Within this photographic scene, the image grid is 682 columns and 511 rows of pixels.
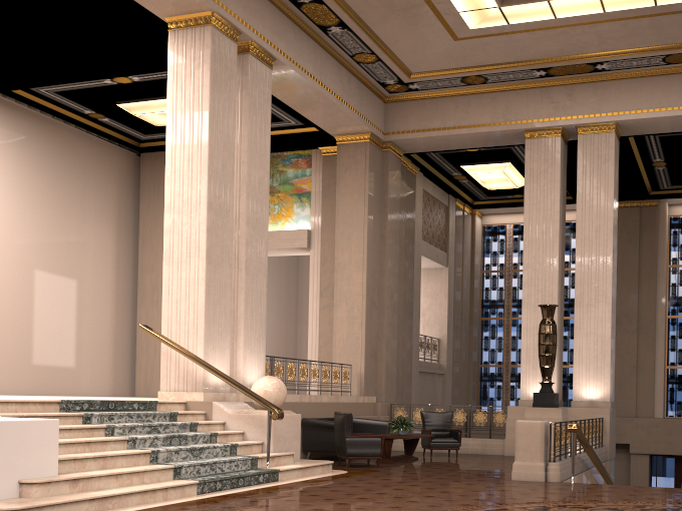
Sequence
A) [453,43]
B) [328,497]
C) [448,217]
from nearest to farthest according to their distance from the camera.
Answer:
[328,497] → [453,43] → [448,217]

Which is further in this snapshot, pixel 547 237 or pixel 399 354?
pixel 399 354

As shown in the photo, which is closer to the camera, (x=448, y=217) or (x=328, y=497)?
(x=328, y=497)

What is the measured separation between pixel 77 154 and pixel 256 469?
10.2 meters

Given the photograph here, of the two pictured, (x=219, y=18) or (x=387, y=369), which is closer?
(x=219, y=18)

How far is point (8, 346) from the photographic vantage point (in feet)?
54.8

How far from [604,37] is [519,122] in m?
2.50

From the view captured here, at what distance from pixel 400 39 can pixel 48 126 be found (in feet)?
23.4

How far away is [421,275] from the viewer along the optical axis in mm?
23102

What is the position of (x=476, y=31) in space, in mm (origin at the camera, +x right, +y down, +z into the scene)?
(2323, -3755, 15590)

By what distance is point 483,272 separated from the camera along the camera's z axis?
2509 cm

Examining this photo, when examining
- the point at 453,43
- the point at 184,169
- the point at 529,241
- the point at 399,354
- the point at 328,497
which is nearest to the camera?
the point at 328,497

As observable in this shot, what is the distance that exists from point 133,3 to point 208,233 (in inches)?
127

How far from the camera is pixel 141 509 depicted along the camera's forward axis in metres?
7.97

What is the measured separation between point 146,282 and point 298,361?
592 centimetres

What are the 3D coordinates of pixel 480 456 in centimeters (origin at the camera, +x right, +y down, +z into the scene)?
(262, 376, 1618)

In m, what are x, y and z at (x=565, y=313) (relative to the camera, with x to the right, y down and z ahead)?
(6.15, 1.55, 23.97)

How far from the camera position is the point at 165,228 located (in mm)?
12850

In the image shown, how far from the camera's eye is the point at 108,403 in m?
10.8

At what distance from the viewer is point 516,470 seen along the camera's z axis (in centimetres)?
1139

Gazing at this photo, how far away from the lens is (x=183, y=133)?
1295cm

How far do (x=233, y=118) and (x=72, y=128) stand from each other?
260 inches

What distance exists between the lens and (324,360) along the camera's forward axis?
61.1 feet
